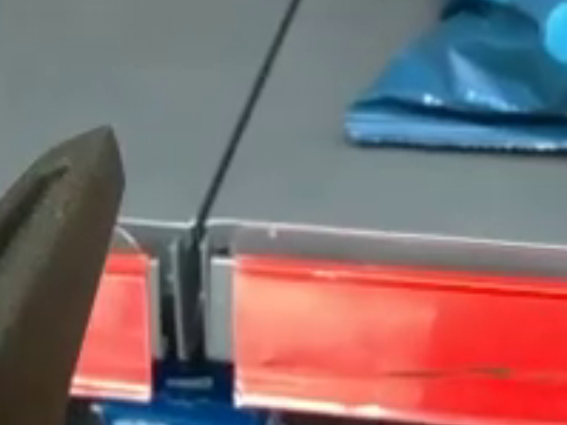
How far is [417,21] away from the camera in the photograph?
319 mm

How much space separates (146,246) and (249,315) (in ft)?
0.10

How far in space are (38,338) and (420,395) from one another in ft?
0.53

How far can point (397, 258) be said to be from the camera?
9.46 inches

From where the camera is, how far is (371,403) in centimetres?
24.8

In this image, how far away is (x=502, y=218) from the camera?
24.0cm

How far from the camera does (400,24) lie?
1.043 feet

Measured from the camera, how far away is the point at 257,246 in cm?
24.8

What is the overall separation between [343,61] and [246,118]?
0.130 ft

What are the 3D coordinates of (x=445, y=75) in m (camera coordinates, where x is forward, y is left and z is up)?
(0.251, -0.044, 0.037)

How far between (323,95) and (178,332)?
0.09m

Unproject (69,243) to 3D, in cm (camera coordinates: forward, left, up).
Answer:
(10.8, 2.3, -0.3)

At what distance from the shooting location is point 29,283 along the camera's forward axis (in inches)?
3.85

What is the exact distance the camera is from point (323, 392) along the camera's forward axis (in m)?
0.25

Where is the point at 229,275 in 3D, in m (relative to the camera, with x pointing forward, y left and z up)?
(0.247, 0.013, -0.016)

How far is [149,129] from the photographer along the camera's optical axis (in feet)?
0.93
